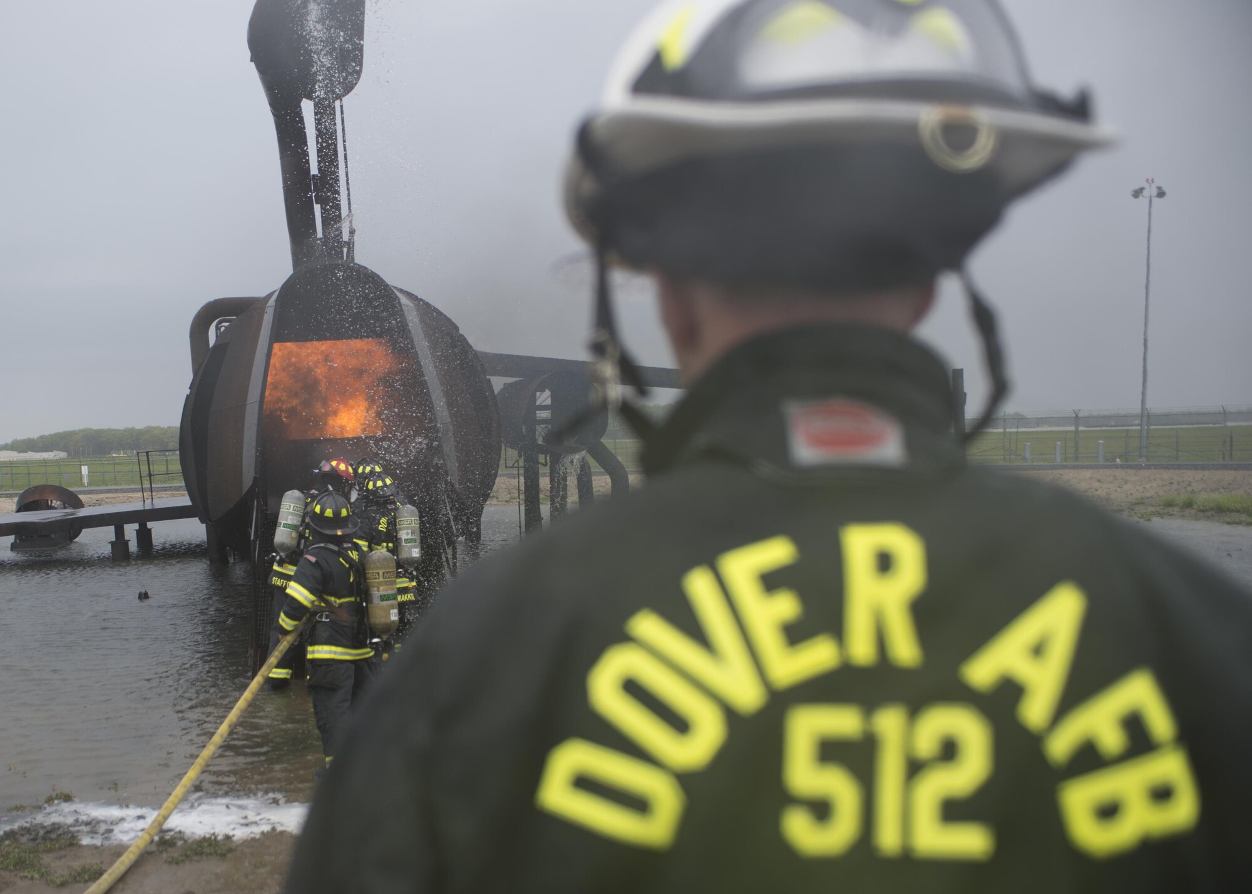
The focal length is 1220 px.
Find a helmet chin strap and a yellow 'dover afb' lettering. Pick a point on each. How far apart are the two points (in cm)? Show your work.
Helmet chin strap: pixel (613, 354), depth ≈ 68.8 cm
Yellow 'dover afb' lettering: pixel (895, 739), depth ≈ 61.2 cm
Gap in the image plane ≈ 24.5 cm
Depth gap = 68.8 - 61.2 = 7.6 cm
Distance = √(gap in the image plane² + depth gap²) = √(24.5² + 7.6²) = 25.7 cm
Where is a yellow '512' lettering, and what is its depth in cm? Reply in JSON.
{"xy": [886, 781], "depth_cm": 61.0}
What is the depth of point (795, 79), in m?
0.65
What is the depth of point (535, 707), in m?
0.62
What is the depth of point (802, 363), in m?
0.64
